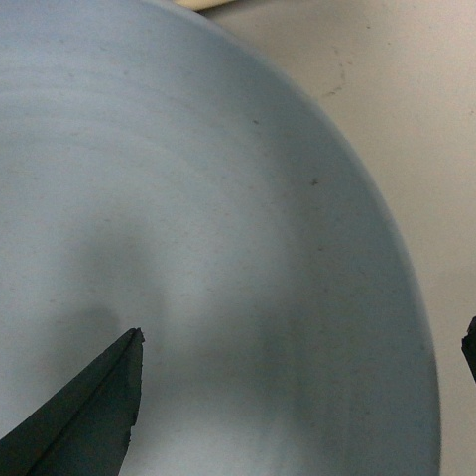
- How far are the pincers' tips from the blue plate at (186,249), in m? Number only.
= 0.036
